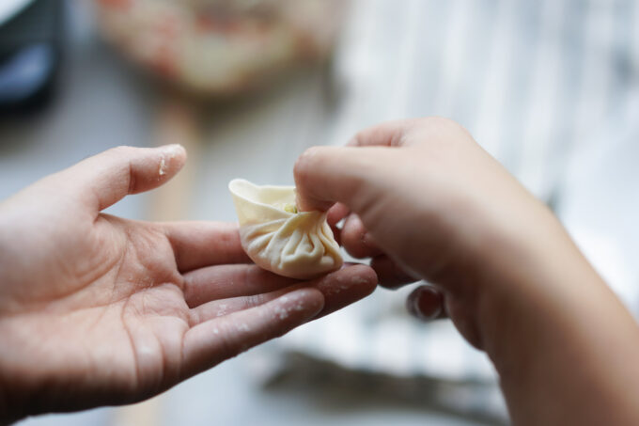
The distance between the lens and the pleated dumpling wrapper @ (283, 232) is 29.4cm.
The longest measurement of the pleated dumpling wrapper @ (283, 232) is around 5.0cm.
